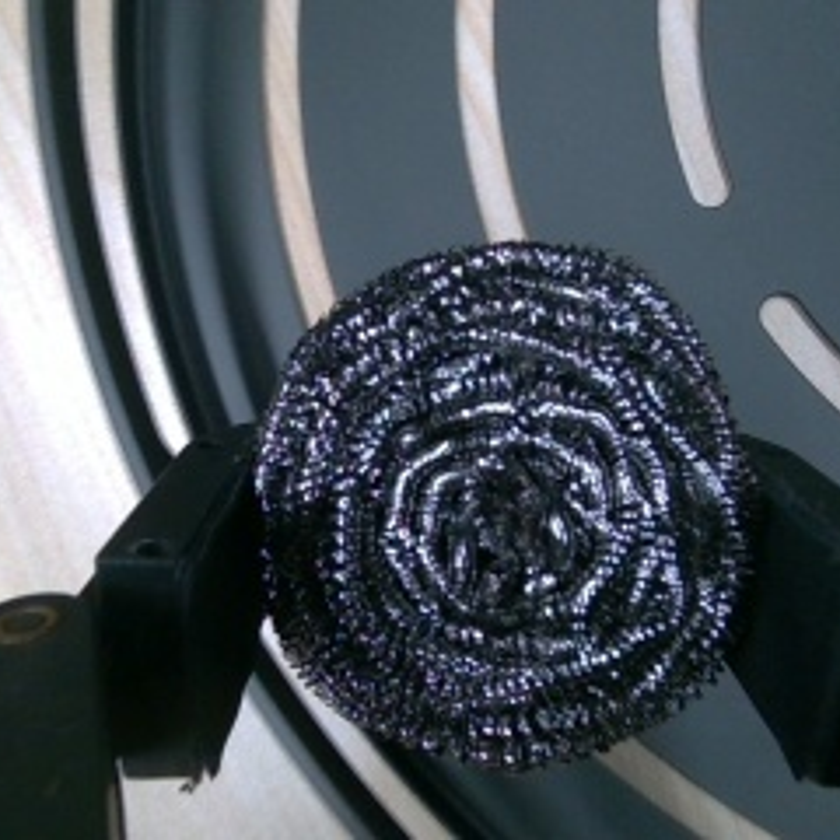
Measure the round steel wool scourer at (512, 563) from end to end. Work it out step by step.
Real size ≈ 4.6 cm
Edge pixels: (482, 246), (532, 765)
Apparent size = √((532 - 482)² + (765 - 246)²) = 521 px
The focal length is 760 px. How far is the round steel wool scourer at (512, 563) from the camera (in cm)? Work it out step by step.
Depth = focal length × real size / apparent size = 760 × 4.6 / 521 = 6.7 cm
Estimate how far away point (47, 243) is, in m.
0.163
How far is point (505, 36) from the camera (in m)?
0.153
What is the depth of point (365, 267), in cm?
15.4
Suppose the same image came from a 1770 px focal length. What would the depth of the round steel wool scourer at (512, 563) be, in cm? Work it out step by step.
Depth = focal length × real size / apparent size = 1770 × 4.6 / 521 = 15.6 cm
